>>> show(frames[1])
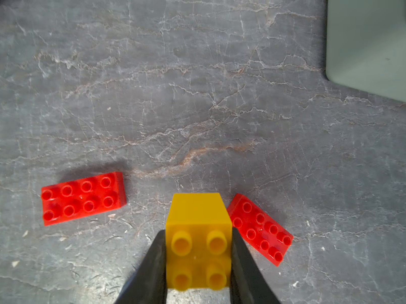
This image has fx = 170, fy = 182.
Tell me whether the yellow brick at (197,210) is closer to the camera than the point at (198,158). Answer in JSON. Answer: {"answer": true}
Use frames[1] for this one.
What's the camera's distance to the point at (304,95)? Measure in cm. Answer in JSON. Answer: {"answer_cm": 21.8}
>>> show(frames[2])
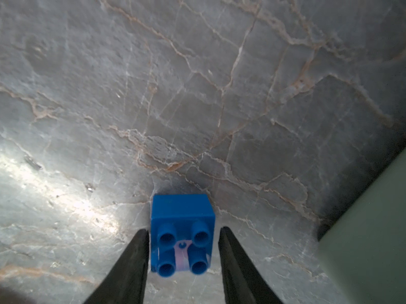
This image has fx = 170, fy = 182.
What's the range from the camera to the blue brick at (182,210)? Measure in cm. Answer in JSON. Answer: {"answer_cm": 8.7}
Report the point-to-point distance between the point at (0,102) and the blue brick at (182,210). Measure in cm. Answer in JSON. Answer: {"answer_cm": 9.8}
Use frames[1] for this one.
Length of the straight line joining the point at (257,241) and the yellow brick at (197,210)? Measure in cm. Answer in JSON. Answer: {"answer_cm": 10.9}
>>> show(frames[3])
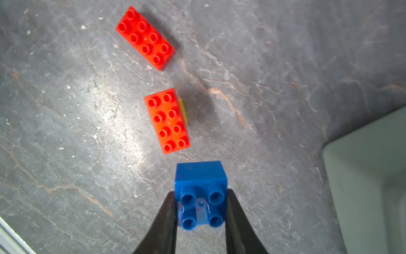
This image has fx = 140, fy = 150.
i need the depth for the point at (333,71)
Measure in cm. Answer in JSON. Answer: {"answer_cm": 20.9}
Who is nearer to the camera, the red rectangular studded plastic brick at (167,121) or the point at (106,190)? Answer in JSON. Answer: {"answer": "red rectangular studded plastic brick at (167,121)"}
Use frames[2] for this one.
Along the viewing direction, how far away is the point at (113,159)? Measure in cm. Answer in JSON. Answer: {"answer_cm": 8.6}
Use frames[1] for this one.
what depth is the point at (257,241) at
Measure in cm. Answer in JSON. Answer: {"answer_cm": 16.9}
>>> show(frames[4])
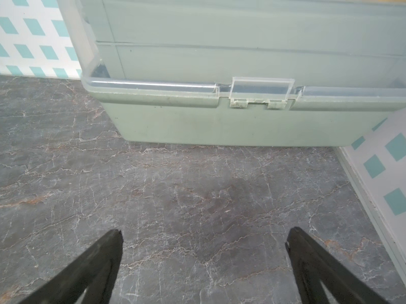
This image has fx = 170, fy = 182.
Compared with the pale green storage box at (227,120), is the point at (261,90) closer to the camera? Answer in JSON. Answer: {"answer": true}
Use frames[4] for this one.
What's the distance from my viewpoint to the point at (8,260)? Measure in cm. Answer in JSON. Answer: {"answer_cm": 19.7}
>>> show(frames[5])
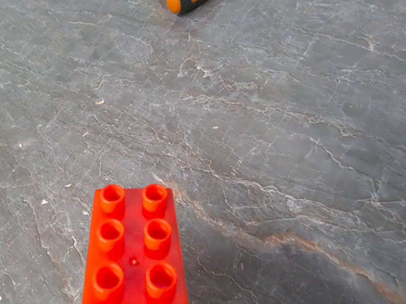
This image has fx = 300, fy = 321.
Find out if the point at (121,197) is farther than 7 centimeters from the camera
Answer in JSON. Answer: {"answer": true}
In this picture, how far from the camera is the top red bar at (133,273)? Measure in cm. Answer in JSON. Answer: {"answer_cm": 9.1}
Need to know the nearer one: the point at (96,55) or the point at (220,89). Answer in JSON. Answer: {"answer": "point at (220,89)"}
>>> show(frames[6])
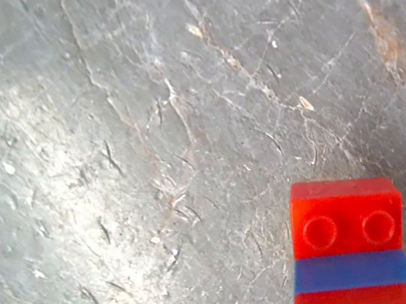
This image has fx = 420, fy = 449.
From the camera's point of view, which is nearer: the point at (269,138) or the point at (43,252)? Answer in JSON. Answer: {"answer": "point at (269,138)"}
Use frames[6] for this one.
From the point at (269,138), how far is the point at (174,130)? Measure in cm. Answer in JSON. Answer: {"answer_cm": 3.6}
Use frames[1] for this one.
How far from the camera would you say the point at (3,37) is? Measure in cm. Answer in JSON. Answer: {"answer_cm": 17.3}
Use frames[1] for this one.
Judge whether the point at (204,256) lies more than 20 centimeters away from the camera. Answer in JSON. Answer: {"answer": false}
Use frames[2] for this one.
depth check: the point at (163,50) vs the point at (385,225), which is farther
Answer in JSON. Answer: {"answer": "point at (385,225)"}
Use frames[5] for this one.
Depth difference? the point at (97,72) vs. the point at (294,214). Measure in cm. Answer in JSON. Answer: {"answer_cm": 10.8}
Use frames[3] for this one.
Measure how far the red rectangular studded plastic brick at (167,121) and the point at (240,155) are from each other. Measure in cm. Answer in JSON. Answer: {"answer_cm": 13.7}
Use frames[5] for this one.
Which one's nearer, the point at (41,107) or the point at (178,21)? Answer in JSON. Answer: {"answer": "point at (41,107)"}
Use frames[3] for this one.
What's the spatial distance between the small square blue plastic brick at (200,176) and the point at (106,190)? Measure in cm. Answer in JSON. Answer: {"answer_cm": 22.7}
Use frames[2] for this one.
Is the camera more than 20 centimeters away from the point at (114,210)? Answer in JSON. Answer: {"answer": false}
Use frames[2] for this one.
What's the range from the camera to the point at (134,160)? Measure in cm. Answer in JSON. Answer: {"answer_cm": 8.9}
